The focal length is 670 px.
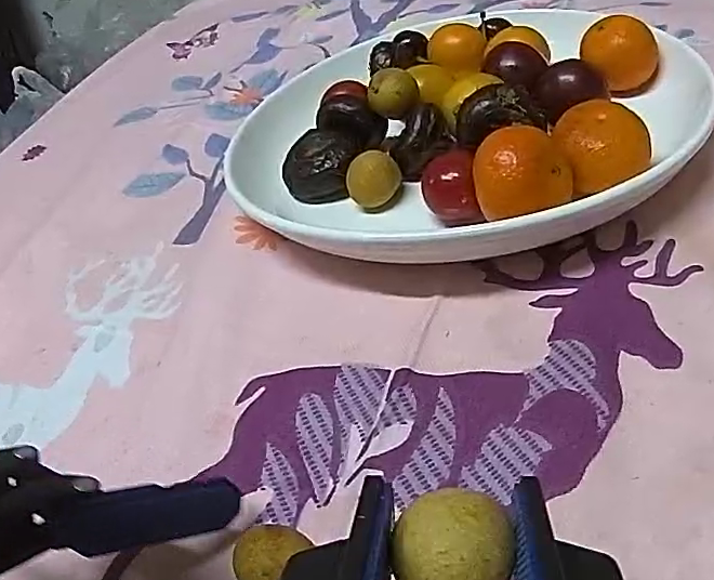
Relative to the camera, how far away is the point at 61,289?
1.196 feet

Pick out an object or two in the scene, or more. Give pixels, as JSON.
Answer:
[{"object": "white oval plate", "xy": [686, 134]}]

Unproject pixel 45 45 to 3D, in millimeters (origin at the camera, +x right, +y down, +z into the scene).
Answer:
(-857, -658, 1584)

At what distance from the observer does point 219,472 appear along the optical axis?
0.760 ft

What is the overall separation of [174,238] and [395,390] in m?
0.187

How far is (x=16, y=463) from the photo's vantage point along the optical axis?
178 mm

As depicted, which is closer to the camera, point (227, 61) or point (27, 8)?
point (227, 61)

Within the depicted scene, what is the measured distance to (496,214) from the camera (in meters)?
0.253

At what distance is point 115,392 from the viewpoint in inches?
11.19

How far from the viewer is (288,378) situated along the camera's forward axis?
0.255m

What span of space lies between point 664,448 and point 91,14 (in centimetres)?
140.3

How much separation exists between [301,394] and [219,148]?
246 mm

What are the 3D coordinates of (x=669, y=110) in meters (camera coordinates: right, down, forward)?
(0.156, -0.094, 0.305)

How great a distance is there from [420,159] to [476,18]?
17.4cm

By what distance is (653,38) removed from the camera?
1.060 feet

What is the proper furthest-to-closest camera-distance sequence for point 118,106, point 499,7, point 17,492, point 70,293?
point 118,106 → point 499,7 → point 70,293 → point 17,492

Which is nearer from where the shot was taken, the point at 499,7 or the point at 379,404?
the point at 379,404

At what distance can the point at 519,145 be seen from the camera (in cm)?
24.6
